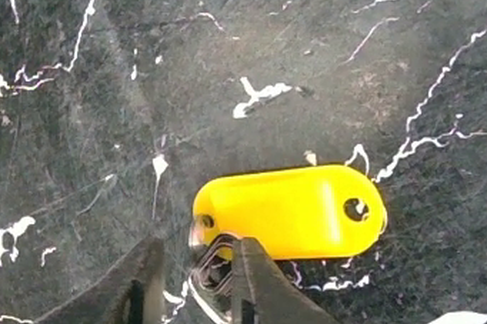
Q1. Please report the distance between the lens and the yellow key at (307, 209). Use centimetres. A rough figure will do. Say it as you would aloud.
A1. fourteen centimetres

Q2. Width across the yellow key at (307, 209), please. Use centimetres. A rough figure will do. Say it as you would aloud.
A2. two centimetres

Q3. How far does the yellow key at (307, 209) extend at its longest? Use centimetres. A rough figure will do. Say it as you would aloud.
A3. five centimetres

